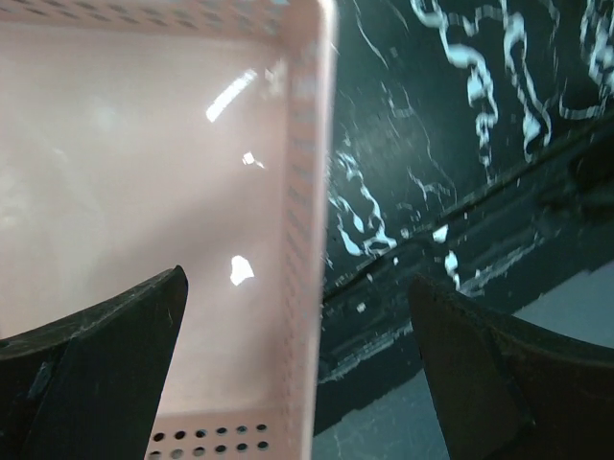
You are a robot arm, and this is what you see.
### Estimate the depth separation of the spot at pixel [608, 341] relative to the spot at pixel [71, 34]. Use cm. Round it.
17

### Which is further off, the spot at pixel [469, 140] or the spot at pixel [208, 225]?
spot at pixel [469, 140]

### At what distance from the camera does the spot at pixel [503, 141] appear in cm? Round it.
31

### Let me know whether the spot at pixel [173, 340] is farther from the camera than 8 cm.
Yes

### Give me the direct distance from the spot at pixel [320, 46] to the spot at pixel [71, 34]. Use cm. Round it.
15

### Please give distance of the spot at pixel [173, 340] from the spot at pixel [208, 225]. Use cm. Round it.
13

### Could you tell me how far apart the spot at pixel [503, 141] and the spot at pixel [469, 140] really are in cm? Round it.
3

